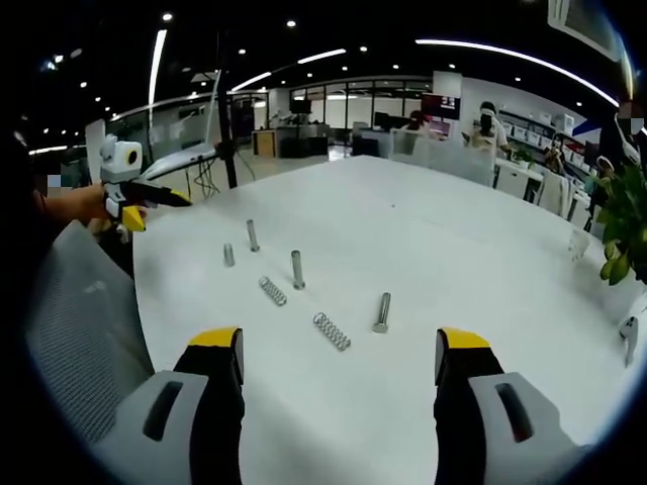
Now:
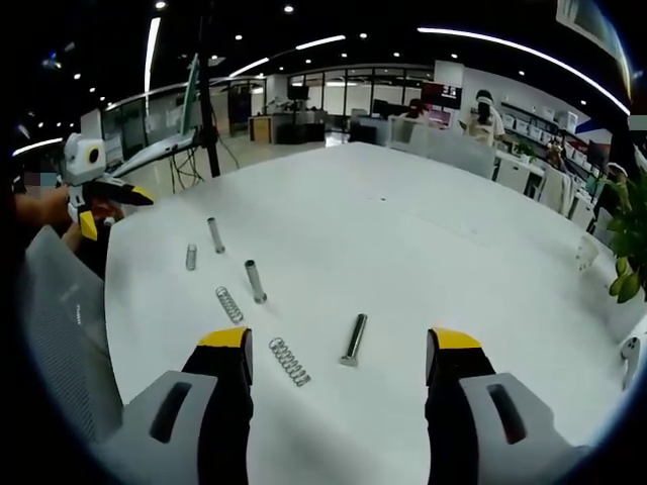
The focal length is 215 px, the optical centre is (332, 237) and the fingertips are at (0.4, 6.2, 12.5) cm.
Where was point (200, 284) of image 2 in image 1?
[241, 277]
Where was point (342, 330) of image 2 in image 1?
[371, 306]
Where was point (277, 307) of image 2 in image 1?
[315, 292]
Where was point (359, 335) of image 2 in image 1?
[386, 308]
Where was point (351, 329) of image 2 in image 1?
[378, 304]
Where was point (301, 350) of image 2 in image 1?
[340, 322]
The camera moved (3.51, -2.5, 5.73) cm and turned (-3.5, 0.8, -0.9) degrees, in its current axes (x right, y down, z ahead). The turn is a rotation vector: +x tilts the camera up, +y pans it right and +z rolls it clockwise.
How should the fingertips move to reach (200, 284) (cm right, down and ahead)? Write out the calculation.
Same point in image 1: (241, 277)
Lens distortion: too large to triangulate
Depth by eye ~ 24.9 cm
Right of the camera ~ -18.0 cm
Down from the camera ~ 6.4 cm
From the fingertips = (right, down, depth) - fingertips = (-18.0, 6.4, 24.9) - (0.4, 6.2, 12.5) = (-18.4, 0.2, 12.4) cm
Is that point where the fingertips would close? no
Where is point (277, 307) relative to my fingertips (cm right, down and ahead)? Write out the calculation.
Same point in image 1: (315, 292)
Lens distortion: too large to triangulate
Depth by eye ~ 23.1 cm
Right of the camera ~ -6.3 cm
Down from the camera ~ 8.0 cm
From the fingertips = (right, down, depth) - fingertips = (-6.3, 8.0, 23.1) - (0.4, 6.2, 12.5) = (-6.7, 1.8, 10.6) cm
Is that point where the fingertips would close? no
